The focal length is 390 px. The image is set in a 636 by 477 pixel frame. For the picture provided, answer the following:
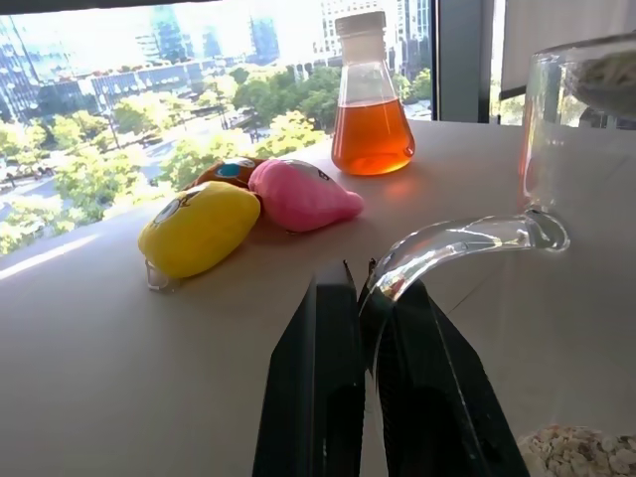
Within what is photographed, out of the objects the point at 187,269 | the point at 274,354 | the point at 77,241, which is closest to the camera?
the point at 274,354

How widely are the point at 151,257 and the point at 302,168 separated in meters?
0.141

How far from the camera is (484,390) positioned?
63 millimetres

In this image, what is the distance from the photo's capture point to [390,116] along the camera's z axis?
40.9cm

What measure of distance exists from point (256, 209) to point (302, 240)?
4.9 centimetres

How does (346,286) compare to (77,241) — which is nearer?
(346,286)

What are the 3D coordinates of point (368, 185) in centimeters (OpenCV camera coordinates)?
(5.6, -6.2, 45.2)

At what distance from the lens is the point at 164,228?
29.6cm

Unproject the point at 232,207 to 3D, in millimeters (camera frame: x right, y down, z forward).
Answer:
(-67, -26, 309)

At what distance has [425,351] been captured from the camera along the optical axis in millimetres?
66

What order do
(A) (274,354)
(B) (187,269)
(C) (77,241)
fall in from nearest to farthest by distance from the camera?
(A) (274,354), (B) (187,269), (C) (77,241)

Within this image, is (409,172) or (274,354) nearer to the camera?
(274,354)

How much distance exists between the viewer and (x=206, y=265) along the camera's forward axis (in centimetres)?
30.7

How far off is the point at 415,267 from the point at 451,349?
0.021 metres

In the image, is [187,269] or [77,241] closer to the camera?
[187,269]

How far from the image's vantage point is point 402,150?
1.394 ft

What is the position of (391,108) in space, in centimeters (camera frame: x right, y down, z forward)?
(7.4, -13.5, 40.8)

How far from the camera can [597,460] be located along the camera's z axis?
12.0 cm

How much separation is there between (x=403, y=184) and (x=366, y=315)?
1.223 feet

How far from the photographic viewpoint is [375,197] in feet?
1.361

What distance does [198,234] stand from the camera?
0.970 ft

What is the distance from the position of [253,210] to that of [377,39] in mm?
222

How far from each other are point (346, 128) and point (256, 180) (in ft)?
0.411
